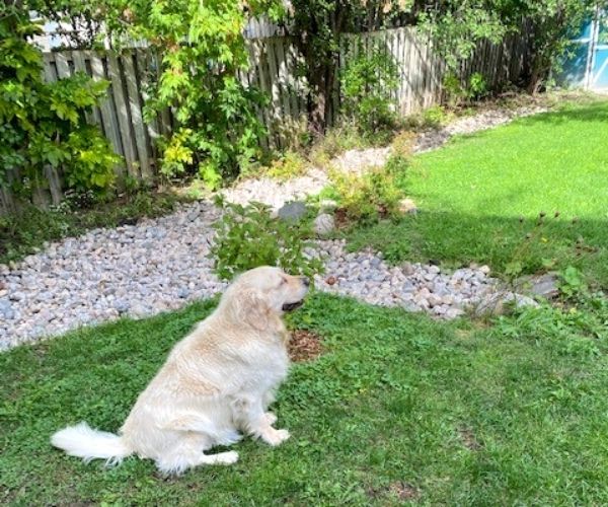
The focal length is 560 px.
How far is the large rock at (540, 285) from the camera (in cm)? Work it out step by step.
Edges: (522, 284), (558, 284)
Physical size ≈ 30.3 cm
Apparent size = 558 - 522 = 36 px
Distance = focal length · physical size / apparent size = 560 · 30.3 / 36 = 471.3 cm
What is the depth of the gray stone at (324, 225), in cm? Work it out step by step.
Edges: (324, 212), (324, 236)
Physical size ≈ 26.2 cm
Apparent size = 236 - 212 = 24 px
Distance = focal length · physical size / apparent size = 560 · 26.2 / 24 = 611.3 cm
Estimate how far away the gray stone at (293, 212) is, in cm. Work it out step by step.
Edges: (277, 211), (307, 211)
Physical size ≈ 35.1 cm
Apparent size = 307 - 277 = 30 px
Distance = focal length · physical size / apparent size = 560 · 35.1 / 30 = 655.2 cm
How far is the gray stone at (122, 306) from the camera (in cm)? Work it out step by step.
Edges: (113, 307), (130, 307)
Physical size ≈ 14.6 cm
Apparent size = 130 - 113 = 17 px
Distance = focal length · physical size / apparent size = 560 · 14.6 / 17 = 480.9 cm
